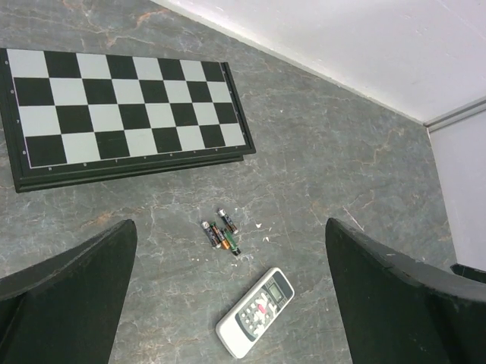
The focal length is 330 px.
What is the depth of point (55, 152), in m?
0.356
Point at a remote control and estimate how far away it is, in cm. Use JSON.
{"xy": [241, 327], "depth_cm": 43.3}
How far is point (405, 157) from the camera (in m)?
0.810
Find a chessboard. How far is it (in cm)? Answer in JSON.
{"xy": [111, 117], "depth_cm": 40.0}
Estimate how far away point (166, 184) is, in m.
0.454
